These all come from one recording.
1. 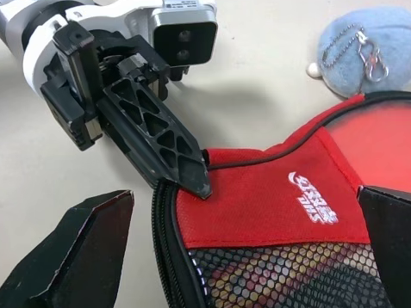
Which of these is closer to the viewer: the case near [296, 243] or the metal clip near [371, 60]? case
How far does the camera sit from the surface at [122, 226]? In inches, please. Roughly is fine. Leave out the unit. 4
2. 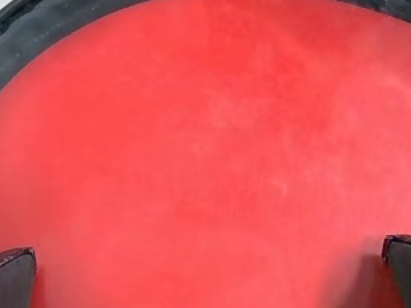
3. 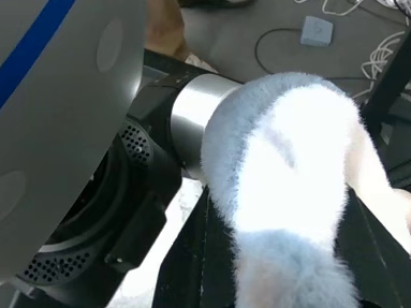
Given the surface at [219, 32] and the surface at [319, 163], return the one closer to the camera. surface at [319, 163]
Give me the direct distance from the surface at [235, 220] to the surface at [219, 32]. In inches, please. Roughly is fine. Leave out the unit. 46
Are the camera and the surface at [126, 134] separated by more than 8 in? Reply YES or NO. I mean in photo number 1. NO
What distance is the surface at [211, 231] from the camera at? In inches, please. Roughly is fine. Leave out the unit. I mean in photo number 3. 3
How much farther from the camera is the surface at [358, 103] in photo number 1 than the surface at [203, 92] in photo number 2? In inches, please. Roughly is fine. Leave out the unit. 4
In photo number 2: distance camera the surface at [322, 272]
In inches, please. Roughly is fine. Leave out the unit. 4
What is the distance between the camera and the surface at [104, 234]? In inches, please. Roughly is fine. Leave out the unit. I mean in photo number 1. 3
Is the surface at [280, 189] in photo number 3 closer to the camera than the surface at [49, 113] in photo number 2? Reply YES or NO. YES
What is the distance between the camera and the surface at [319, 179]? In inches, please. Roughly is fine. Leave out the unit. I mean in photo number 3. 3
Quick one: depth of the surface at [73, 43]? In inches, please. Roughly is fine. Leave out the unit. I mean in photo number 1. 5
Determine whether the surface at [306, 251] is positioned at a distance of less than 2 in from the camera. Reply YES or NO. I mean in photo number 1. NO
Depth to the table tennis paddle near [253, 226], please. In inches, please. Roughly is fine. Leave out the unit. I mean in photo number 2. 4
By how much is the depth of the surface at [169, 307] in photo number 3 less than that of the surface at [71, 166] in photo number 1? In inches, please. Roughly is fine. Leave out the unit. 7
